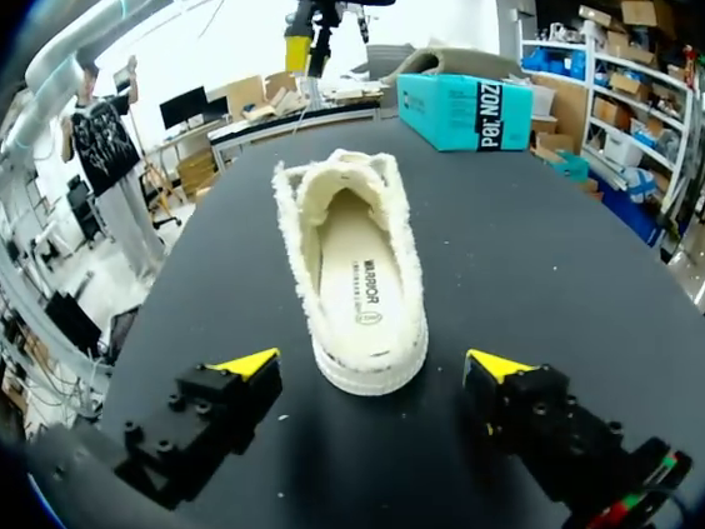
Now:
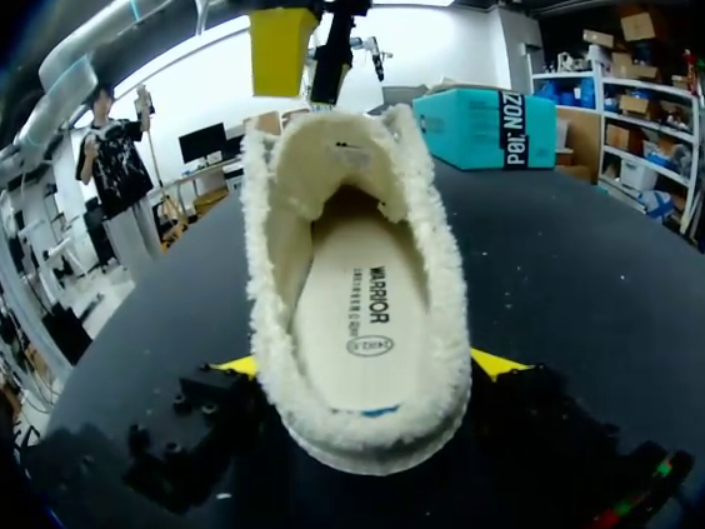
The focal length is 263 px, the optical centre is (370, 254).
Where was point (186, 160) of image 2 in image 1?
[168, 126]
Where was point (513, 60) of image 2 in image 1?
[503, 24]
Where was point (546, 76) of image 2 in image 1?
[537, 44]
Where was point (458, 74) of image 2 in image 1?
[445, 34]
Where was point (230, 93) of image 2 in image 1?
[213, 61]
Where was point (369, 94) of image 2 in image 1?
[353, 52]
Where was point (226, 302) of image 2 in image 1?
[254, 282]
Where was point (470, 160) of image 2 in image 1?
[446, 142]
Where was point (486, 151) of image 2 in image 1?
[462, 135]
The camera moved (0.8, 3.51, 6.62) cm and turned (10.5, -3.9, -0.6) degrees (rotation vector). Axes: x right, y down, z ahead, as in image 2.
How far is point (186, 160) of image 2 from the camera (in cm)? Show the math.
In image 1: (168, 126)
Lens distortion: too large to triangulate
Depth ≈ 234.2 cm
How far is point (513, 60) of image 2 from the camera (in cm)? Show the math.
In image 1: (503, 24)
Lens distortion: too large to triangulate
Depth ≈ 255.2 cm
